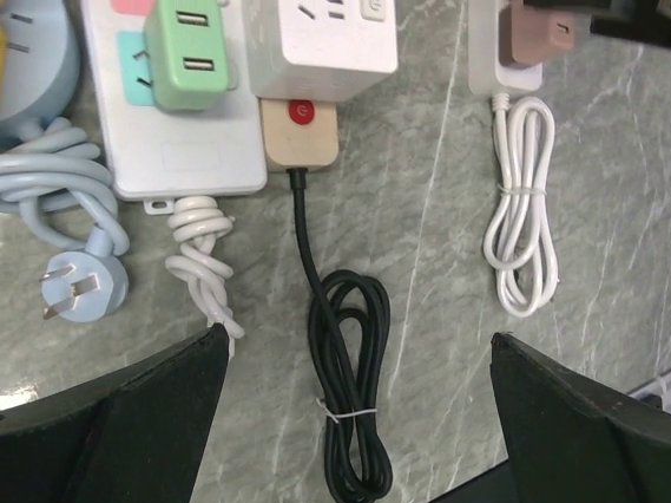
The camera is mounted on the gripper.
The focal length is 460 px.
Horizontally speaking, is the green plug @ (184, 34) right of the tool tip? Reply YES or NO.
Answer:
NO
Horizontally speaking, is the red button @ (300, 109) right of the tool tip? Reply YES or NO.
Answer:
NO
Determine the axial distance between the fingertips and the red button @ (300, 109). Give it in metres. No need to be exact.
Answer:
around 0.16 m
